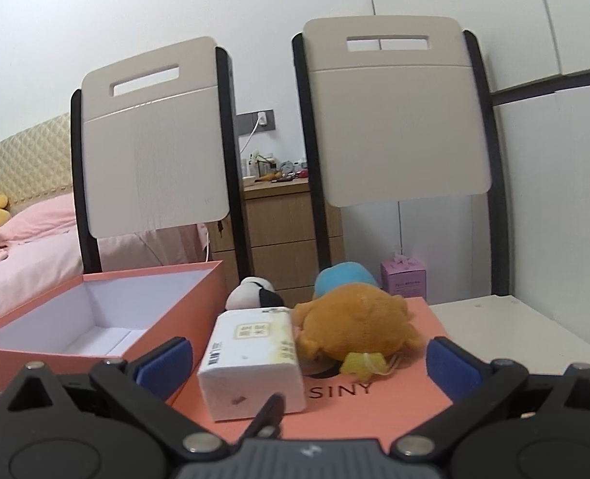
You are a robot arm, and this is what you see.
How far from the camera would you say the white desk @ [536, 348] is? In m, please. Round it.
It's roughly 0.37 m from the lens.

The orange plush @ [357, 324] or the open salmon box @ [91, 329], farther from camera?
That's the open salmon box.

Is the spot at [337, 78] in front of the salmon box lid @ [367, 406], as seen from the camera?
no

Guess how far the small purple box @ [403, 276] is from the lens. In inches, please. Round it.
Its depth is about 47 in.

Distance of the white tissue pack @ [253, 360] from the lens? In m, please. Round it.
0.29 m or so.

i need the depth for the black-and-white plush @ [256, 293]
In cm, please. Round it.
Roughly 47 cm from the viewpoint.

